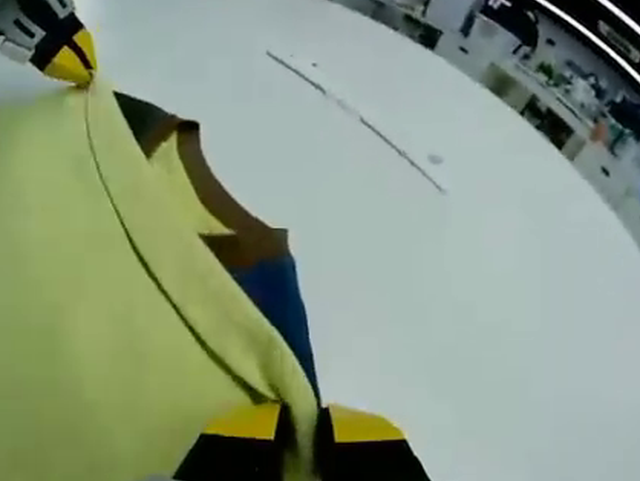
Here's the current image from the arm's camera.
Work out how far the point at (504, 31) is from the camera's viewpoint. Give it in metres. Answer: about 1.545m
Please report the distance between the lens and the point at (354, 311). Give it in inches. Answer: about 6.6in
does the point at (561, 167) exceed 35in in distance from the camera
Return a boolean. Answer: false
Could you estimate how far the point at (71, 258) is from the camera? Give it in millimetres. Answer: about 125mm
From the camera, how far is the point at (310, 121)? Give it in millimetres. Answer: about 278mm
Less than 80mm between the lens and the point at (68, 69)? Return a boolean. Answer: false
